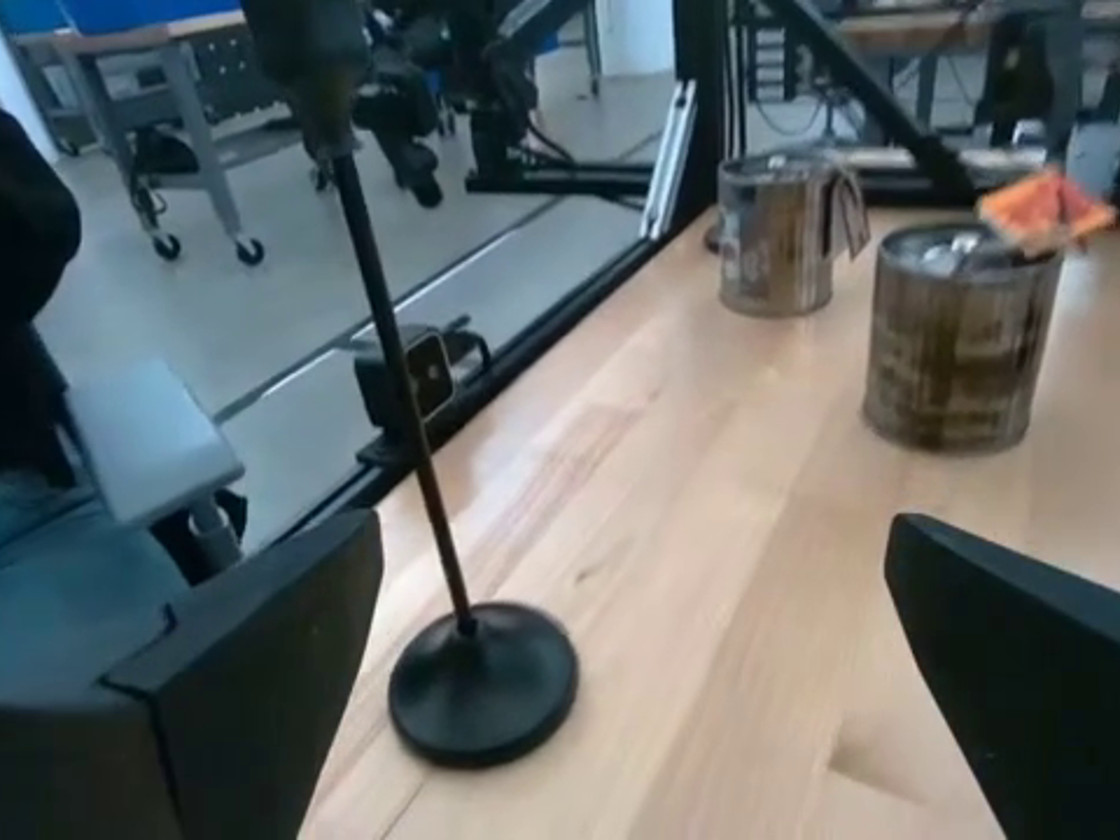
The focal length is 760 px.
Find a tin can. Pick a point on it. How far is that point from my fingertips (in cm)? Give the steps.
Where the fingertips would meet: pixel (646, 544), depth ~ 10.9 cm
Tin can: pixel (962, 292), depth ~ 31.4 cm
Forward = object depth - fingertip depth = 31.4 - 10.9 = 20.5 cm
Right of the fingertips ~ 15.2 cm
Down from the fingertips ~ -6.9 cm
Total distance = sqrt(forward**2 + right**2 + down**2) = sqrt(20.5**2 + 15.2**2 + (-6.9)**2) = 26.4 cm
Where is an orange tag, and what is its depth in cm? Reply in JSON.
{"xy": [1039, 211], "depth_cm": 33.8}
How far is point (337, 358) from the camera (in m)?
2.474
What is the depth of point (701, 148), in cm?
70.2
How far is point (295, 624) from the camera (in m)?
0.079
